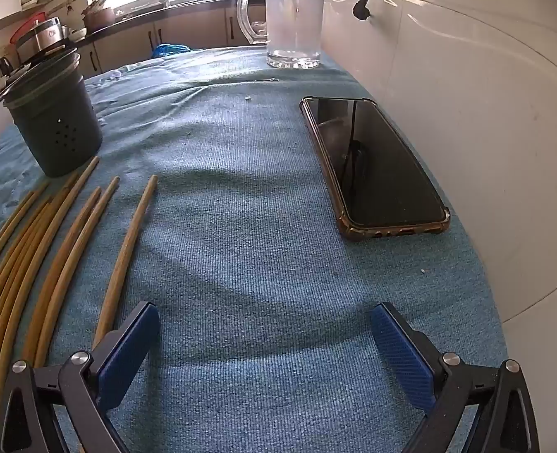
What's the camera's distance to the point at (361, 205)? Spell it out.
one hundred forty-seven millimetres

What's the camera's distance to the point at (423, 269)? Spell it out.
one hundred twenty-eight millimetres

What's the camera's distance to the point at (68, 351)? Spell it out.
eighty-eight millimetres

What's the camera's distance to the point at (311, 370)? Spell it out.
ninety-seven millimetres

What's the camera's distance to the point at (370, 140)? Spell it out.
one hundred eighty-five millimetres

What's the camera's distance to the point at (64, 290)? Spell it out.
one hundred six millimetres

